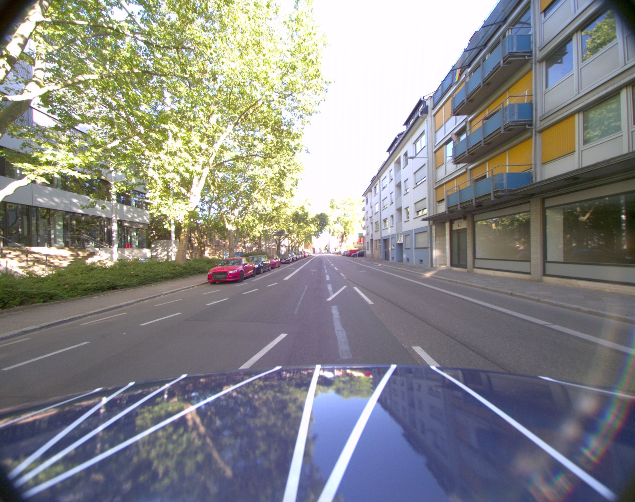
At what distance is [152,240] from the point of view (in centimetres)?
3682

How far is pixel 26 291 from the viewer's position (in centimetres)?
678

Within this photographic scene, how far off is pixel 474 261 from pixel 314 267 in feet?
47.2

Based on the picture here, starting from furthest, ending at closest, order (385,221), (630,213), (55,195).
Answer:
(385,221)
(55,195)
(630,213)

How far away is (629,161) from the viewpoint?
18.3ft

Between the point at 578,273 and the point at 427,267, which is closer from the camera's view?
the point at 578,273

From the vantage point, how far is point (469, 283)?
34.4ft

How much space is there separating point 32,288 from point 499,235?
20.4 m

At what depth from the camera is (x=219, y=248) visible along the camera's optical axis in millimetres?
52286

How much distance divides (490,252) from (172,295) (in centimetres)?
1668

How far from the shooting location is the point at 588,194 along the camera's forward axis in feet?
24.0

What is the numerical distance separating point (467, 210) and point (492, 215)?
48.3 inches

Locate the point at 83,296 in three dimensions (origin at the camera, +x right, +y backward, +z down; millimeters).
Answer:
(-8609, -8167, 1578)

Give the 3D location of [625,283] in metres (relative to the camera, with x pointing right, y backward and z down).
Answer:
(8.89, -6.45, 0.86)

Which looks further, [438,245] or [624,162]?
[438,245]

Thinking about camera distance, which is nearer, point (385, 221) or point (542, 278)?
point (542, 278)

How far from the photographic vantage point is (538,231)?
29.2 ft

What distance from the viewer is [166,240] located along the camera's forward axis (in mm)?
36886

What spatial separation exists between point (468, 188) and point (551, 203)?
505cm

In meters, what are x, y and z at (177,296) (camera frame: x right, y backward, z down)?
(-6.12, -9.66, 1.88)

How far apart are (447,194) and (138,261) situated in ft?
59.6

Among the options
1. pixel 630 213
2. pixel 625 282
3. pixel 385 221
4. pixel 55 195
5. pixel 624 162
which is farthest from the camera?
pixel 385 221

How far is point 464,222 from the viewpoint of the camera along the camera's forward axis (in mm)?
13732
